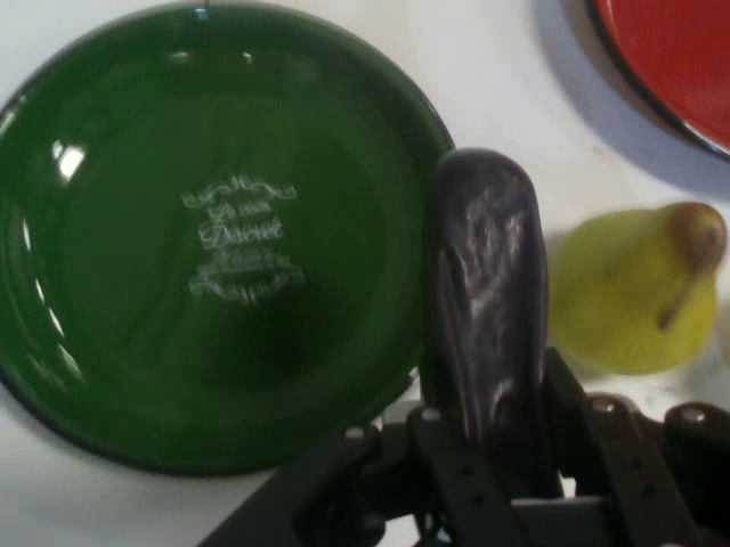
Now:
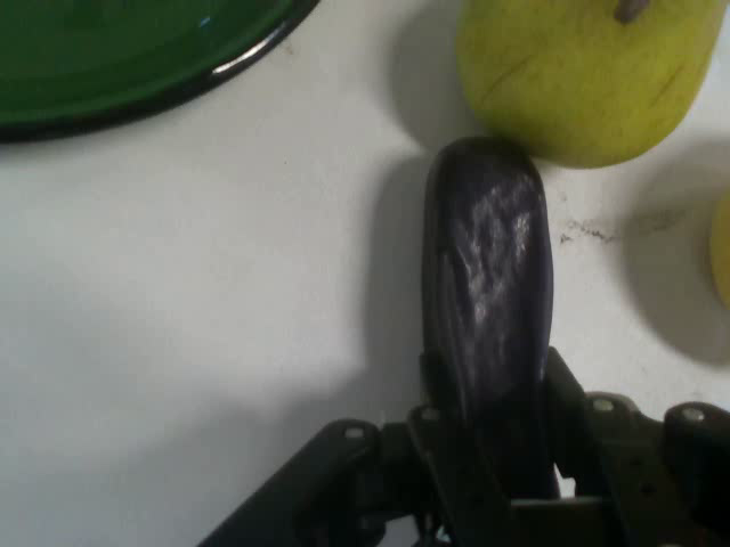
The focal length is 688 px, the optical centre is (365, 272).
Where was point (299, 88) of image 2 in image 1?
hidden
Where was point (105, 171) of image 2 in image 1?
hidden
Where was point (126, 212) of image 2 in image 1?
hidden
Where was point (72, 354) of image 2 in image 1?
out of view
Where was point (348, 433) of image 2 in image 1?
on the gripper
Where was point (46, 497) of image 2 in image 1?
out of view
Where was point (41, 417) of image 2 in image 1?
out of view
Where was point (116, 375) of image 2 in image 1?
out of view
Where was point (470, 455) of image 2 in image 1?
on the gripper
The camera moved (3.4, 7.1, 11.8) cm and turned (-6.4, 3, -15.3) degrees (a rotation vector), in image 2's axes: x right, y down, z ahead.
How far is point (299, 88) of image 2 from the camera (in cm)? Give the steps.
Same point in image 1: hidden, so can't triangulate
Estimated depth ≈ 21.7 cm
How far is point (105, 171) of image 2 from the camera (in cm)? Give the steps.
Same point in image 1: hidden, so can't triangulate
Estimated depth ≈ 20.2 cm
